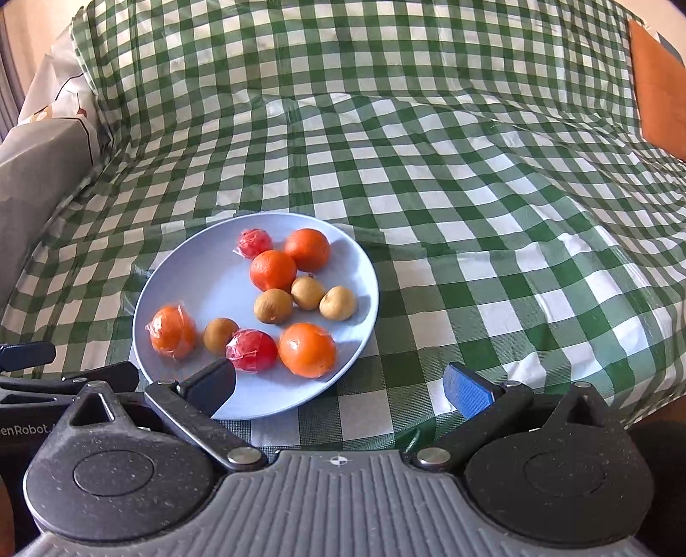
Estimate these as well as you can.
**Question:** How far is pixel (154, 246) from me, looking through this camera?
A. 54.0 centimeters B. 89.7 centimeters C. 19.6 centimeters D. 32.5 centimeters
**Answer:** D

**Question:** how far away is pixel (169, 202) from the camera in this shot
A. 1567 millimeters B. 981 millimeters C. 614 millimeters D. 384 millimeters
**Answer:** D

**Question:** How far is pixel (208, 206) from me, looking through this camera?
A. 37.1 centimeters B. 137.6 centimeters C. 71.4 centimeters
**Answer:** A

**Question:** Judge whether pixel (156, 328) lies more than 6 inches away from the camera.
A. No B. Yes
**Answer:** B

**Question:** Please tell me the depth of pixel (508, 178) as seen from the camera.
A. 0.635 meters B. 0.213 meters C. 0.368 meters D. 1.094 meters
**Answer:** C

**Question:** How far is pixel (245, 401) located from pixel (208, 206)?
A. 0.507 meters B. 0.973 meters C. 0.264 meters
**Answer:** C

